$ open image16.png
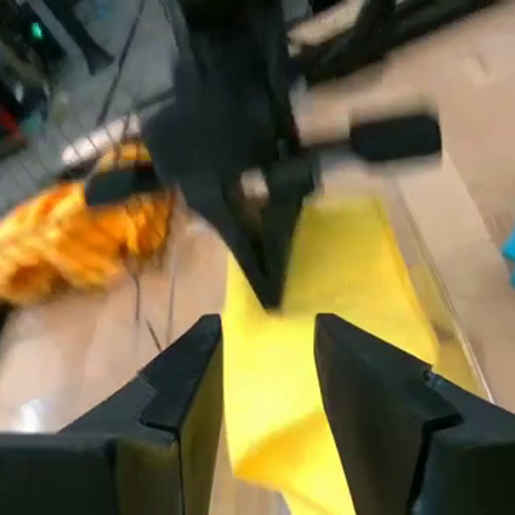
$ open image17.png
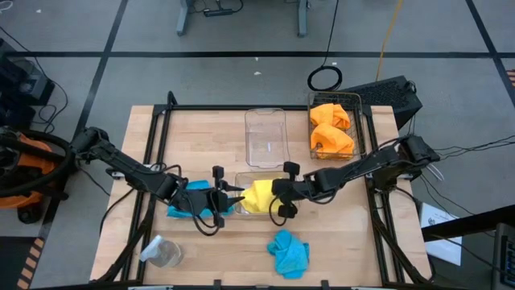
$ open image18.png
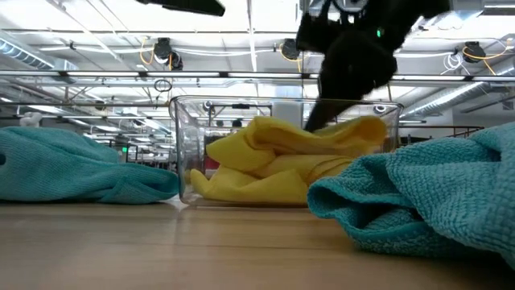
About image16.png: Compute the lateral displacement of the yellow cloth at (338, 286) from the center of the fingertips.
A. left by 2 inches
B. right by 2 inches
B. right by 2 inches
